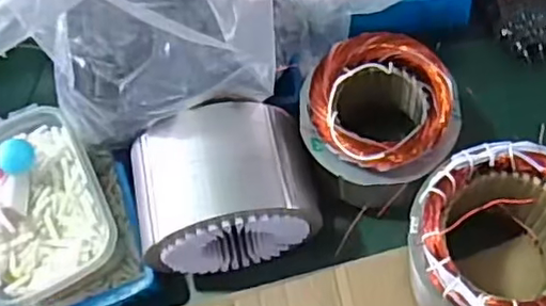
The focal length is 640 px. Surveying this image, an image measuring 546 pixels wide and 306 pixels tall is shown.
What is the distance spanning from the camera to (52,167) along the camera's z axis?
0.635 m

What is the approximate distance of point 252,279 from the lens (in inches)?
26.29

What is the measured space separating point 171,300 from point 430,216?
301 mm

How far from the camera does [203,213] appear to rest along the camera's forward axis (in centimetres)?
53.4

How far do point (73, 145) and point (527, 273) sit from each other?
1.485ft

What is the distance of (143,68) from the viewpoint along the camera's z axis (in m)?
0.531

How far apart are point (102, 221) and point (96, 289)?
0.077m

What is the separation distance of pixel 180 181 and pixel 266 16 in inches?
6.18

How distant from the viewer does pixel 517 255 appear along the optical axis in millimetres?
606

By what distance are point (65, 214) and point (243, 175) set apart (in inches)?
7.40

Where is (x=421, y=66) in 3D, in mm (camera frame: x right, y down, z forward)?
(139, -81, 581)

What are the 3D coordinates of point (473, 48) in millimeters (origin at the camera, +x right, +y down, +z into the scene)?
(235, -122, 719)

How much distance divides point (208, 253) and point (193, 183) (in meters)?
0.089

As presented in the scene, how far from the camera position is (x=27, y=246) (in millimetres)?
607

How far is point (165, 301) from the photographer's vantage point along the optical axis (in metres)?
0.668

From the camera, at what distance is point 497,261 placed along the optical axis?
2.015ft

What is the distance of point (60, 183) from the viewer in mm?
633

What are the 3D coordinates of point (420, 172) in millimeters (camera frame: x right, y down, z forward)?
(132, 17, 559)
